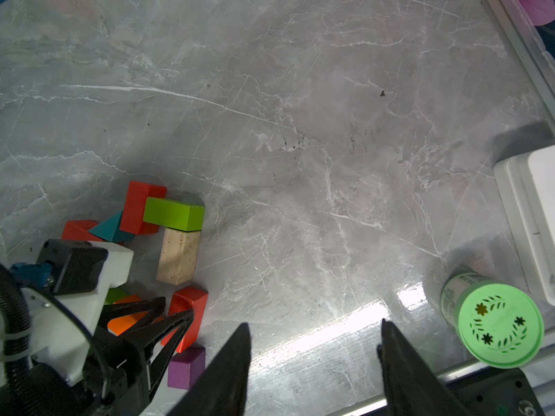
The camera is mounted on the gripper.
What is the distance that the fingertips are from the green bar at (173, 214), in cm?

25.1 centimeters

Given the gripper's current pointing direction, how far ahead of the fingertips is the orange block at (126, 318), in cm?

11.3 centimeters

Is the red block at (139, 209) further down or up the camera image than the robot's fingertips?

Up

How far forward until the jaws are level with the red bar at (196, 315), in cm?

13.7 centimeters

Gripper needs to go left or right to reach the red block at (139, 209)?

Left

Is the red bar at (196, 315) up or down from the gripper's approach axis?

Down

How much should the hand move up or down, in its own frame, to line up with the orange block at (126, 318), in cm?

Down 13.2 centimeters

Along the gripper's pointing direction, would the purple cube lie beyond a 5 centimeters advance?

Yes

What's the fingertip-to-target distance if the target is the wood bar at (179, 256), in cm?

24.0 centimeters

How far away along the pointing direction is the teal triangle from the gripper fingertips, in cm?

18.7 centimeters

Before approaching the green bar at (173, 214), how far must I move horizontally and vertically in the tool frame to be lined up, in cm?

Left 16.3 centimeters, then down 4.9 centimeters

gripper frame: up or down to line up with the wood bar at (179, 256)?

Down

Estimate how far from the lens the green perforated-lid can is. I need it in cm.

20.4 centimeters

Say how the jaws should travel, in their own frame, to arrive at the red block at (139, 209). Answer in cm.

Left 21.0 centimeters, then down 4.7 centimeters, then forward 19.4 centimeters

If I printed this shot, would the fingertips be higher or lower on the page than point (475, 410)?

Higher

